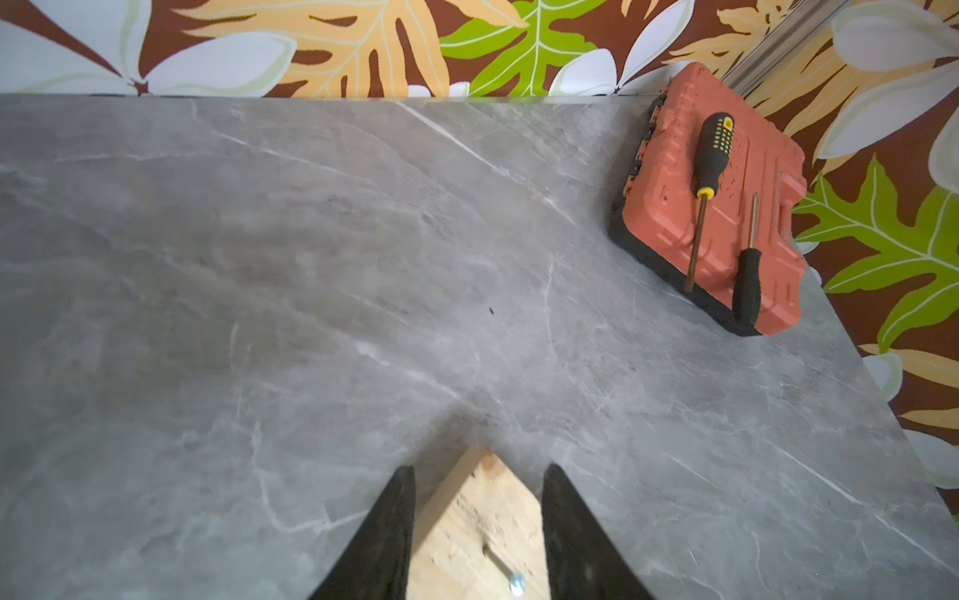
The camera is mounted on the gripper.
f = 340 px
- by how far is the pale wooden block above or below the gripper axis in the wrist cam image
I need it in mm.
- down by 98 mm
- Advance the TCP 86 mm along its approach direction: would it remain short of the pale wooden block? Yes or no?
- no
